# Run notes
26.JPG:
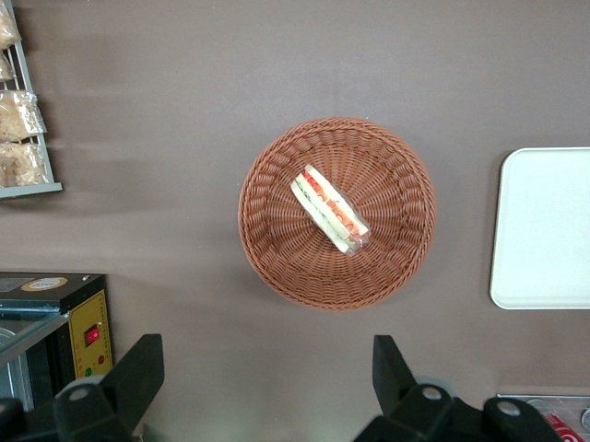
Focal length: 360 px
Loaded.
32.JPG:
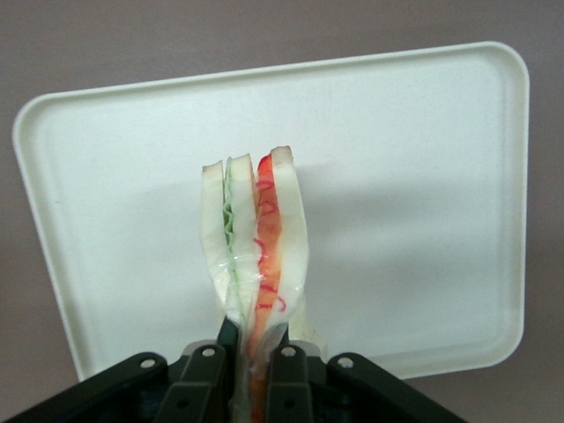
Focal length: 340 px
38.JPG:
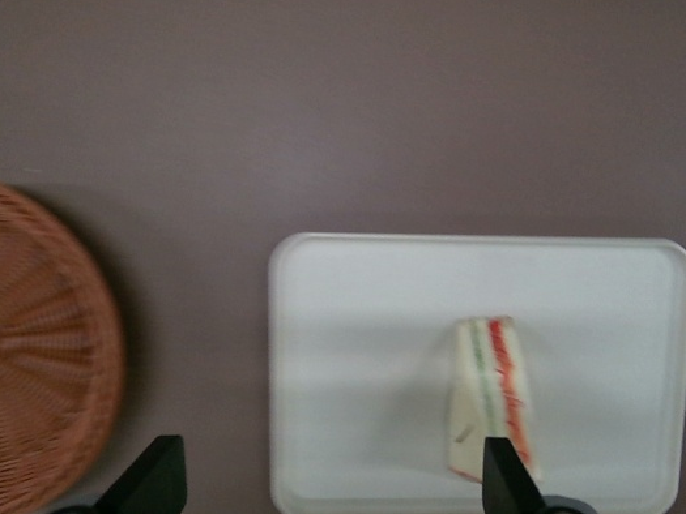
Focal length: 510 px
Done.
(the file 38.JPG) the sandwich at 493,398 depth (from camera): 403 millimetres.
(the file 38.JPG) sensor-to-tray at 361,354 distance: 449 millimetres.
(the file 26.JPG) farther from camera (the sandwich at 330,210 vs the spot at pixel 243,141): The spot at pixel 243,141.
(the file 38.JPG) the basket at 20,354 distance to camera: 449 millimetres.
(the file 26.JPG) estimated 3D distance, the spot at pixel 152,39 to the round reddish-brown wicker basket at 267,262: 385 millimetres.
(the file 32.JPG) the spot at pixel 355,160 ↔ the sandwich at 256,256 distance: 161 millimetres.
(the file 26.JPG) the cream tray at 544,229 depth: 574 millimetres.
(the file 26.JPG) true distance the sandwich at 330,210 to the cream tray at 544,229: 368 millimetres.
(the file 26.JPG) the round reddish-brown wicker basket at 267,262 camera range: 561 millimetres.
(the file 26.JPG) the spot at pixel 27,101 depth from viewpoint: 539 millimetres.
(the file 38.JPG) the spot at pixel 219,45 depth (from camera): 440 millimetres.
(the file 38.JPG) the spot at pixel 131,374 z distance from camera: 456 millimetres.
